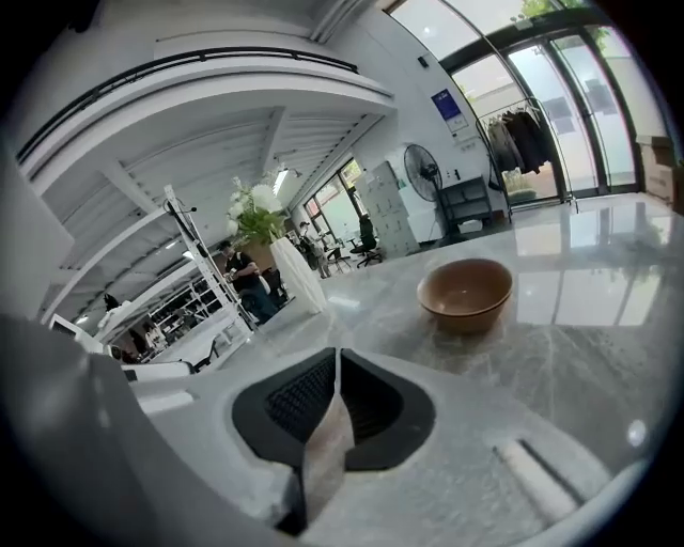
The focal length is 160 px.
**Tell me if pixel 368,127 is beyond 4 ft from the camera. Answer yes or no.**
Yes.

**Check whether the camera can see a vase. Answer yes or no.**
Yes.

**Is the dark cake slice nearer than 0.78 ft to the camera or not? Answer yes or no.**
I can't answer that: there isn't a dark cake slice in the photo.

